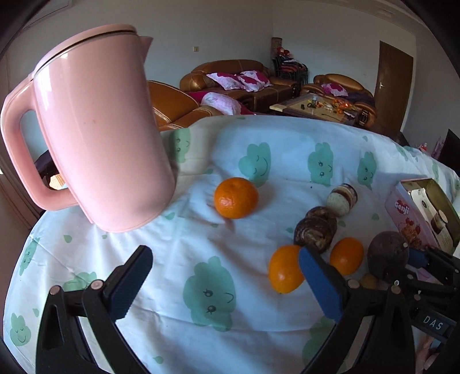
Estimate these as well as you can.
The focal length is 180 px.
For someone standing behind the camera and facing the same way, is the orange at (235, 196) to their right or left of the pink kettle? Answer: right
In the picture, is moving to the pink kettle from the centre a move towards or away from the left edge? Answer: towards
